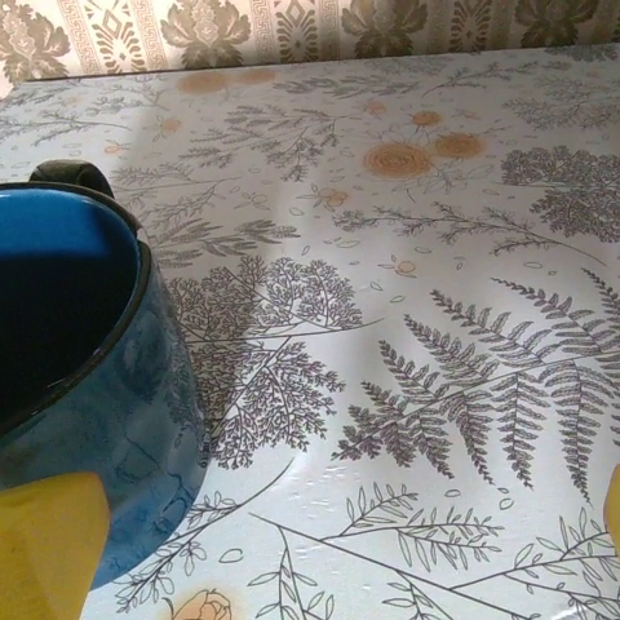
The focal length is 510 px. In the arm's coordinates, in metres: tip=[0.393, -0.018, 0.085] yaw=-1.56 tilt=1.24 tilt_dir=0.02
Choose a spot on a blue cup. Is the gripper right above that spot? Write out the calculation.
Blue cup: at (31, 376)
Going straight down, the gripper lands at: (361, 604)
Offset right in the picture ~ -0.103 m
Offset up in the picture ~ 0.056 m
Picture right, in the arm's axes = (cos(yaw), sin(yaw)) = (cos(-1.56), sin(-1.56)) = (0.011, -1.000)
Picture up, in the arm's axes = (-sin(yaw), cos(yaw)) = (1.000, 0.011)
Move = offset right * picture right + offset up * picture up = -0.103 * (0.011, -1.000) + 0.056 * (1.000, 0.011) = (0.055, 0.104) m
New position = tip + move = (0.393, -0.018) + (0.055, 0.104) = (0.448, 0.086) m
Distance to move = sqrt(0.055**2 + 0.104**2) = 0.118 m
Lined up (within 0.02 m)? 0.118 >= 0.02, so no
